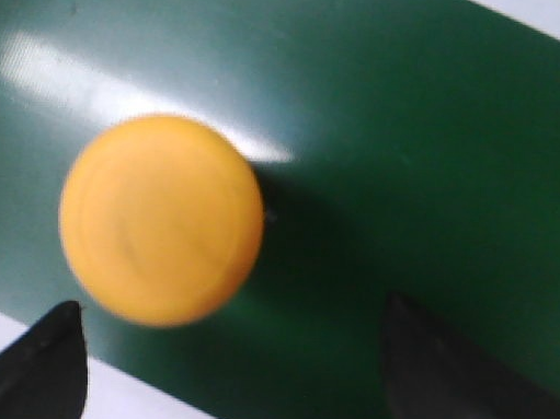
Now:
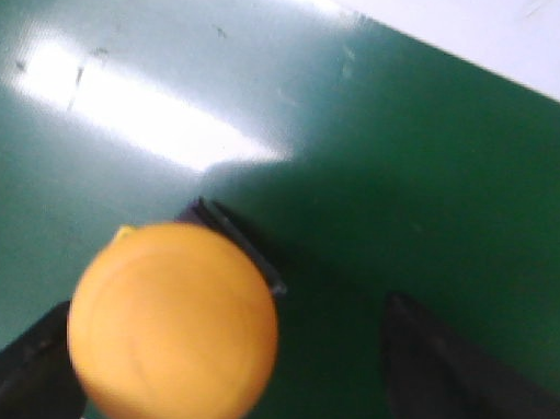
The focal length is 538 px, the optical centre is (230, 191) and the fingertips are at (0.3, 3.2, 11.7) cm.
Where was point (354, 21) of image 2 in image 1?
out of view
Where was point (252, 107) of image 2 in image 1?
[241, 41]
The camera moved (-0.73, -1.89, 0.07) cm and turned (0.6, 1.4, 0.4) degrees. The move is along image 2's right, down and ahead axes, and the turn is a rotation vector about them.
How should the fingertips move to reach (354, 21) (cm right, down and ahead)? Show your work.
Match in image 1: out of view, so can't triangulate
Estimated depth ≈ 16.7 cm
Right of the camera = (x - centre x) × depth / focal length = (354 - 230) × 16.7 / 538 = 3.8 cm
Down from the camera = (y - centre y) × depth / focal length = (21 - 191) × 16.7 / 538 = -5.3 cm
Offset = (right, down, depth) - fingertips = (3.8, -5.3, 16.7) - (0.3, 3.2, 11.7) = (3.5, -8.5, 5.0) cm
Between the fingers? no
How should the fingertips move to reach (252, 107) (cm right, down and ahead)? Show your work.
Match in image 1: (241, 41)
Lens distortion: small
Corrected for the turn = (241, 41) rotated by (-0.6, -1.4, -0.4) degrees = (227, 47)
Parallax in y = 47 - 107 = -60 px
Pixels from centre = 47 - 191 = -144 px
Depth = (focal length × move down - pixels from centre × move ahead) / parallax = (538 × (-1.89) - (-144) × 0.07) / (-60) = (-1016.82 - (-10.08)) / (-60) = -1006.74 / (-60) = 16.8 cm
Right of the camera = (x - centre x) × depth / focal length = (252 - 230) × 16.8 / 538 = 0.7 cm
Down from the camera = (y - centre y) × depth / focal length = (107 - 191) × 16.8 / 538 = -2.6 cm
Offset = (right, down, depth) - fingertips = (0.7, -2.6, 16.8) - (0.3, 3.2, 11.7) = (0.4, -5.8, 5.1) cm
Between the fingers? no
